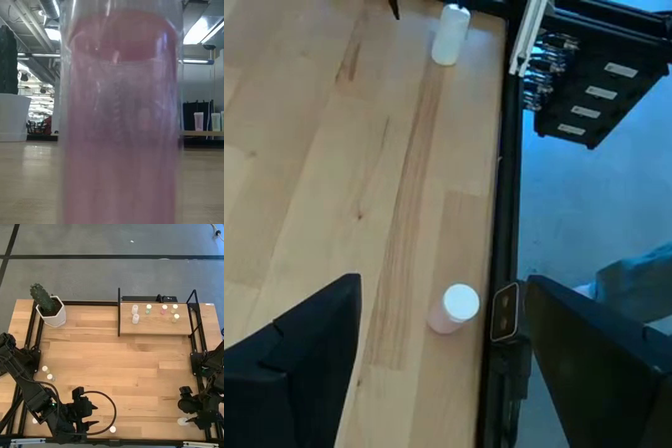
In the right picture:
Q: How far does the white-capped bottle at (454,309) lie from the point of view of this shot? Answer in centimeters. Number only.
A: 28.8
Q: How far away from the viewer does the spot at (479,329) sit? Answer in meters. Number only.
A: 0.352
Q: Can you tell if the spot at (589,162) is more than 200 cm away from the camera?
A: No.
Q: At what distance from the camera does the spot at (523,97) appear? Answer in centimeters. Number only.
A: 50.1
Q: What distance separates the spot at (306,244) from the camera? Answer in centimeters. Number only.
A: 34.3
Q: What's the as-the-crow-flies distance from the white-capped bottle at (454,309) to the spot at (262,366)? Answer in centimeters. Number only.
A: 23.5
